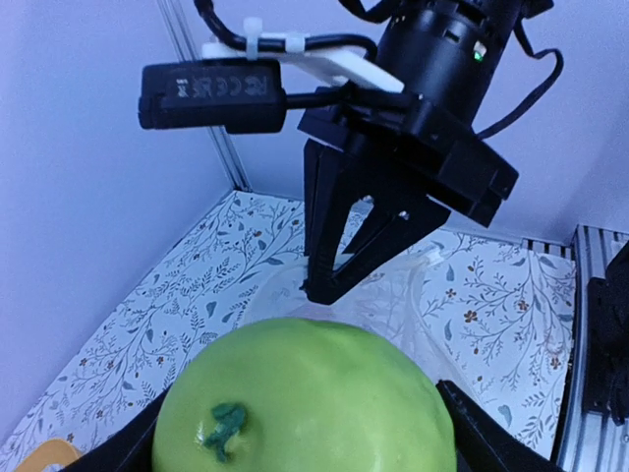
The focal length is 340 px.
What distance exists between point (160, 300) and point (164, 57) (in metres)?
0.472

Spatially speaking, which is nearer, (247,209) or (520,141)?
(520,141)

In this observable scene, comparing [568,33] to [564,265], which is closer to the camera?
[568,33]

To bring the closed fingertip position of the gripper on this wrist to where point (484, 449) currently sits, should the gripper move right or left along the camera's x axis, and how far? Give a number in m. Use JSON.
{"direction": "right", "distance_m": 0.037}

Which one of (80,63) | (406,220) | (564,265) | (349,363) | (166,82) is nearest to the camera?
(349,363)

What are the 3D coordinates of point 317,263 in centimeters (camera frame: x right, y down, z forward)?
(0.3, 1.4, 15.4)

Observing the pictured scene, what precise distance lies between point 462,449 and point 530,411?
13.09 inches

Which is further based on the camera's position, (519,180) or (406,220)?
(519,180)

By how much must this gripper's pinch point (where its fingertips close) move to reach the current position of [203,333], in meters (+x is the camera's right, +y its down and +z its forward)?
(-0.162, 0.102, 0.379)

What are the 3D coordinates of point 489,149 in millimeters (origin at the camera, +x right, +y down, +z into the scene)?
(65, -30, 108)

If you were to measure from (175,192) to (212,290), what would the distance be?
0.825 ft

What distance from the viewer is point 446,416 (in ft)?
0.215

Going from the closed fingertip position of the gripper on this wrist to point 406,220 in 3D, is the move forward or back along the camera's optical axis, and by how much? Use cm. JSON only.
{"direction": "forward", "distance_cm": 5.6}

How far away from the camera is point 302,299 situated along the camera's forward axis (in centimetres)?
17.3

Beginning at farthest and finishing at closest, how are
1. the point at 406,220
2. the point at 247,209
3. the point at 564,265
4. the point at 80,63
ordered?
1. the point at 247,209
2. the point at 80,63
3. the point at 564,265
4. the point at 406,220

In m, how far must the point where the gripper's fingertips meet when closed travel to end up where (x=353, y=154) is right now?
0.087

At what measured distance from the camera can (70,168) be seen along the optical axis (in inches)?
18.11

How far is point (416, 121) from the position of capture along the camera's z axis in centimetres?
9.7

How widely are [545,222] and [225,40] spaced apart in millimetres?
566

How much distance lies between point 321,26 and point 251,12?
0.139 m

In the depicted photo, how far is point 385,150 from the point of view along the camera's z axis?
4.96 inches

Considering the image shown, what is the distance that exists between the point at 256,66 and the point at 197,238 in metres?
0.601

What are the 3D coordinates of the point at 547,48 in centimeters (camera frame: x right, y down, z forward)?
(30.1, -23.3, 31.0)

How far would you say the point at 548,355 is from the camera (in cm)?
31.6

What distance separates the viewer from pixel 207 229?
67.1 cm

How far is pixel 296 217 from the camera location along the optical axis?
628 mm

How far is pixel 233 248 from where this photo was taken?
607 mm
